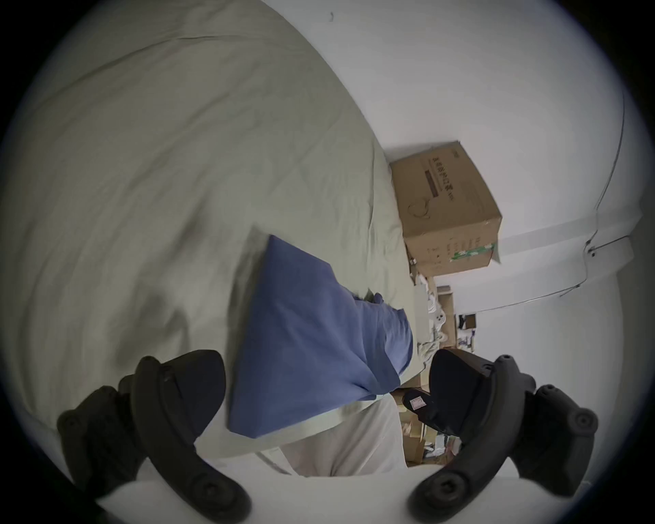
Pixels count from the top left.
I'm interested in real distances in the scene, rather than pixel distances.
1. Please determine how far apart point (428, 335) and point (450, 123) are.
115.9 centimetres
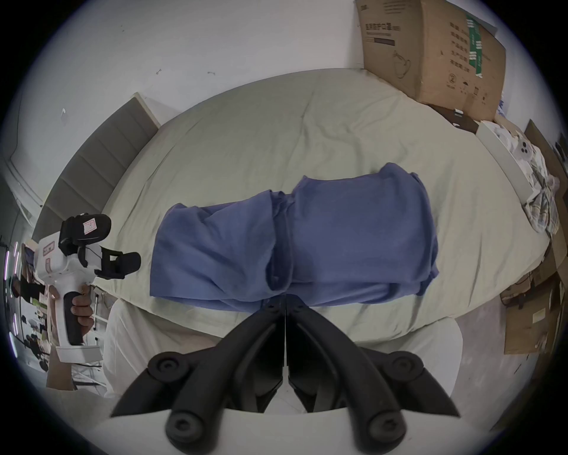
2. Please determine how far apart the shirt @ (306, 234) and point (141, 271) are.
34.2 centimetres
